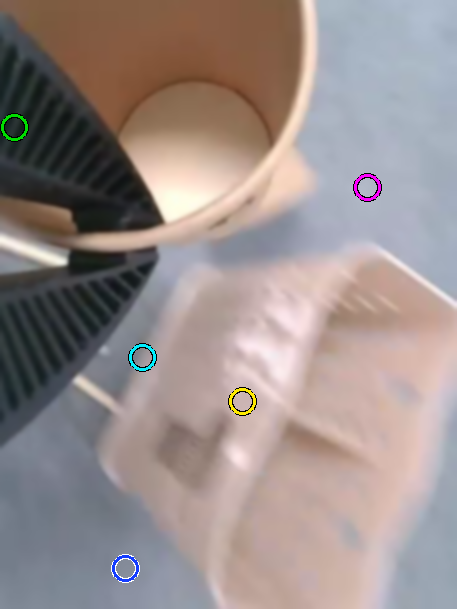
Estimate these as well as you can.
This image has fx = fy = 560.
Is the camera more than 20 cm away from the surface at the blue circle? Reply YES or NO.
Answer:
YES
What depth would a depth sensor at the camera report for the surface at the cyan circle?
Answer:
34.5 cm
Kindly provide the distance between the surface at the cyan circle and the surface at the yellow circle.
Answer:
12.8 cm
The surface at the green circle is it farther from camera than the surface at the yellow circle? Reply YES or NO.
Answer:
NO
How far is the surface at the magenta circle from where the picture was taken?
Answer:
41.7 cm
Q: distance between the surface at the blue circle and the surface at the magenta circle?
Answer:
30.3 cm
